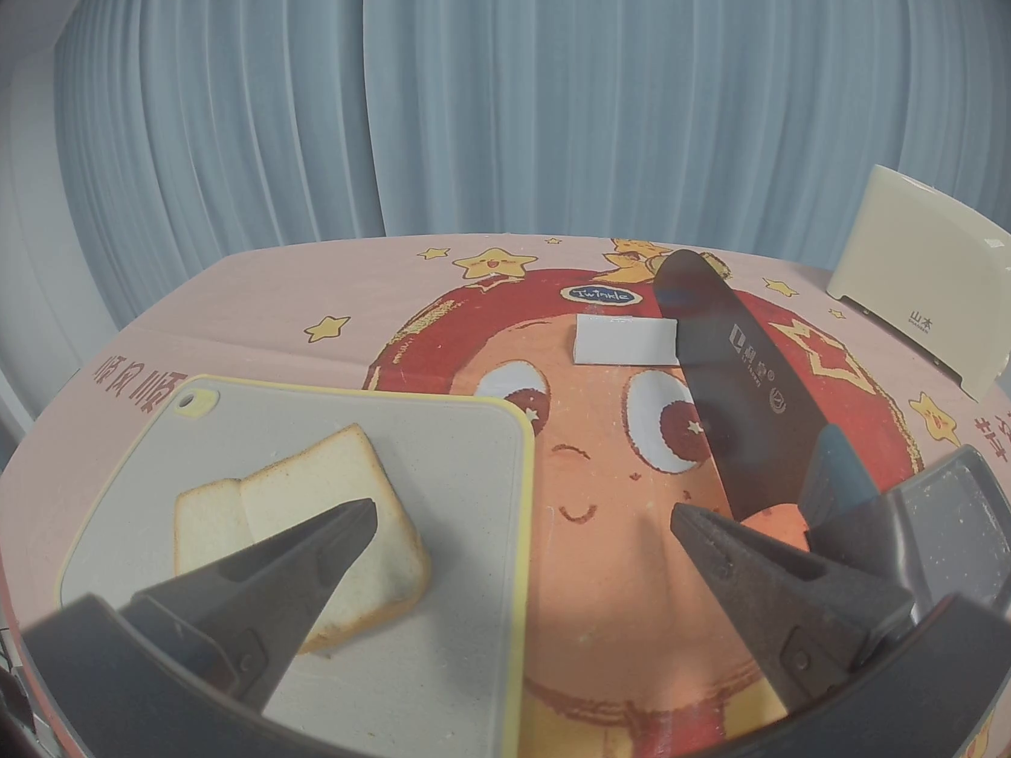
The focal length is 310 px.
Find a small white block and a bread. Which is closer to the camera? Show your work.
Small white block: at (605, 341), depth ≈ 16.8 cm
Bread: at (351, 467), depth ≈ 11.1 cm
Comparison: 11.1 < 16.8
Answer: bread
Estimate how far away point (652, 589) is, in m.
0.083
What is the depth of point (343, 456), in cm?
11.4
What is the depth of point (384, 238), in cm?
37.2
